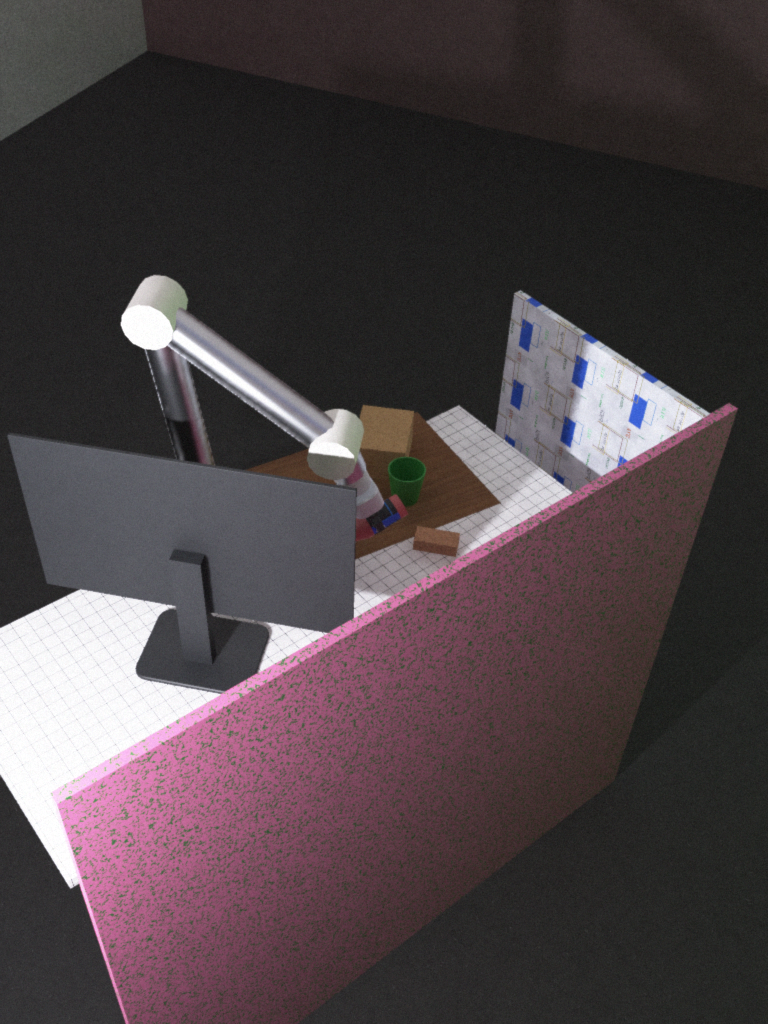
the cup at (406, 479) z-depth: 2.37m
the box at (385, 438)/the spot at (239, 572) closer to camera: the spot at (239, 572)
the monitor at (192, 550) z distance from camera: 1.84m
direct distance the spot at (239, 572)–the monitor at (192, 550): 0.09m
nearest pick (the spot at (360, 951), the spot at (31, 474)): the spot at (31, 474)
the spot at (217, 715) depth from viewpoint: 1.44m
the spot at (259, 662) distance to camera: 2.02m
